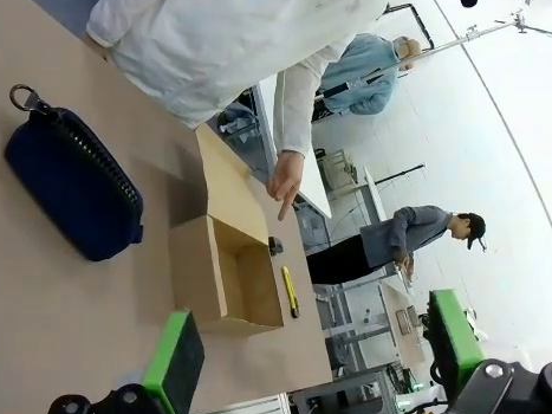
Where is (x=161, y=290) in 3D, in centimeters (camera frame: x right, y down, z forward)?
(-18.7, 13.6, 67.4)

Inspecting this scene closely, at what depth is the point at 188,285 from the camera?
0.701 metres

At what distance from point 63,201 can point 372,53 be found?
8.804 ft

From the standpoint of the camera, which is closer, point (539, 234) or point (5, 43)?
point (5, 43)

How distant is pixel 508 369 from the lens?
101mm

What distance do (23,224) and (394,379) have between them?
268.9cm

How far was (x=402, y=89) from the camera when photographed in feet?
15.663

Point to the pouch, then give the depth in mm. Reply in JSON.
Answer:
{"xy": [71, 182], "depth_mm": 487}

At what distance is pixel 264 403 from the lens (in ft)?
3.493

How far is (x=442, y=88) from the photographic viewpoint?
4.580 metres

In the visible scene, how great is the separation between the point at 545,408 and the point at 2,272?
494 millimetres

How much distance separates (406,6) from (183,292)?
197.75 inches

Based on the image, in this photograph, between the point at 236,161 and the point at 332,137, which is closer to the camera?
the point at 236,161

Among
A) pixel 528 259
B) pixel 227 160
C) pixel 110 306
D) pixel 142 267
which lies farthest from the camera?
pixel 528 259

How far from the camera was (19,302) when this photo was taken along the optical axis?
1.367 ft

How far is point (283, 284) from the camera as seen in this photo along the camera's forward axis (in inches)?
45.47

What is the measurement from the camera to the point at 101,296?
54.4 cm

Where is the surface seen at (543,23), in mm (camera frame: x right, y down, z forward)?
(2843, -1960, 3656)
